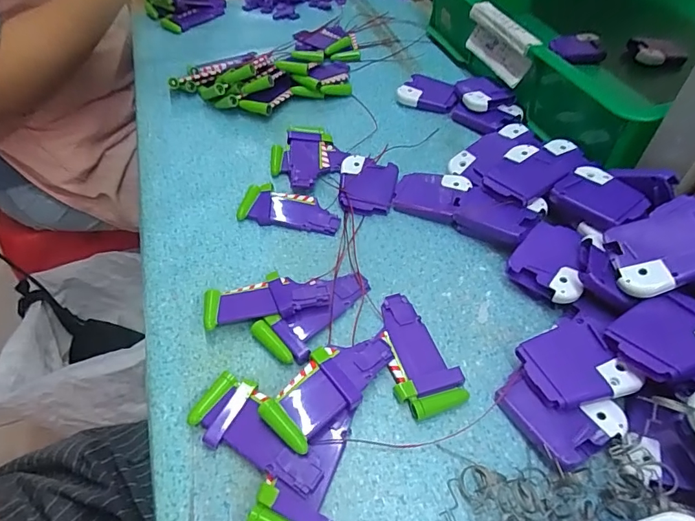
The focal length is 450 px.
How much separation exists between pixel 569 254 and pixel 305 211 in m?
0.212

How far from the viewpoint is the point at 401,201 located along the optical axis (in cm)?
40.0

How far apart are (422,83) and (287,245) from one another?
0.255 m

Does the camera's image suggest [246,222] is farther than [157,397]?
Yes

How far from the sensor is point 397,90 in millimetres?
499

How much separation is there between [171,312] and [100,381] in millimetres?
424

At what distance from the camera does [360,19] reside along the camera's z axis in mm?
618

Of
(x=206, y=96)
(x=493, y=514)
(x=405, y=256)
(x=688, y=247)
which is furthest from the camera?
(x=206, y=96)

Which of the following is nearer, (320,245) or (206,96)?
(320,245)

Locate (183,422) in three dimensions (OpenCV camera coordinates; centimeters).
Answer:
(-10.5, 10.3, 28.8)

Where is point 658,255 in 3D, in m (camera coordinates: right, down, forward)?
(0.197, -0.003, 0.288)

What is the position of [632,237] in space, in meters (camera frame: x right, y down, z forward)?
(0.189, -0.015, 0.301)

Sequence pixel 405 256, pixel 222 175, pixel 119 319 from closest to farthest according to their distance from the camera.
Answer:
pixel 405 256, pixel 222 175, pixel 119 319

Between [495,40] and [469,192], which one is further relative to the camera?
[495,40]

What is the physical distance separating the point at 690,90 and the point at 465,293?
209mm

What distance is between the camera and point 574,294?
0.312 meters

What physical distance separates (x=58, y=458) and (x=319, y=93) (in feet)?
1.409

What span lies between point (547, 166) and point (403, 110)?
182mm

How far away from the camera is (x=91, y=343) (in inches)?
34.42

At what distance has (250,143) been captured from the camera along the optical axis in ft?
1.533

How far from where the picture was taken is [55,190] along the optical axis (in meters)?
0.677

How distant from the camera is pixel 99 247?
80.9 cm

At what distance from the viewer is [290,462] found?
10.19 inches
